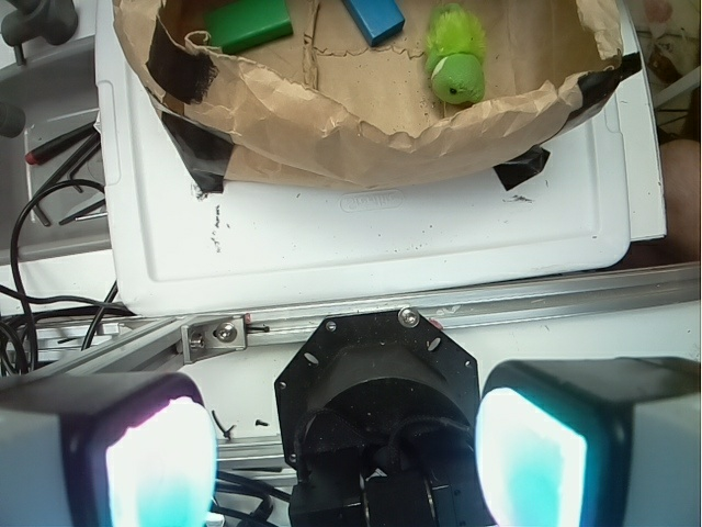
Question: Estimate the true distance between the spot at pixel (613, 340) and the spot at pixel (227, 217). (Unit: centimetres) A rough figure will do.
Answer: about 34 centimetres

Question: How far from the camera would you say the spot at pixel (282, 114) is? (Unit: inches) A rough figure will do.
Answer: about 6 inches

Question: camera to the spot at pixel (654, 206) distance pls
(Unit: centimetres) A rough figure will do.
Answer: about 29 centimetres

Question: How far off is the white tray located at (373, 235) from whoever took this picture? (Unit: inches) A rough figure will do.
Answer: about 11 inches

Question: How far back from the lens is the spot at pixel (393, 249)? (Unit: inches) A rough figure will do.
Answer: about 11 inches

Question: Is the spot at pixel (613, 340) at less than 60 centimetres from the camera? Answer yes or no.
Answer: yes

